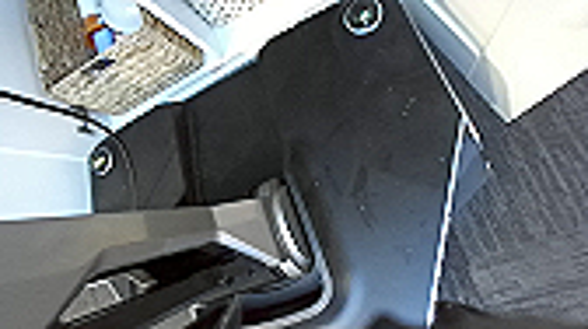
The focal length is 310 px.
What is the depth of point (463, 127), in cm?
36.8
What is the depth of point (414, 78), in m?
0.40
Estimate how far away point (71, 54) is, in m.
0.78
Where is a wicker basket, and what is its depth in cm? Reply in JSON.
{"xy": [106, 82], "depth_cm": 68.9}
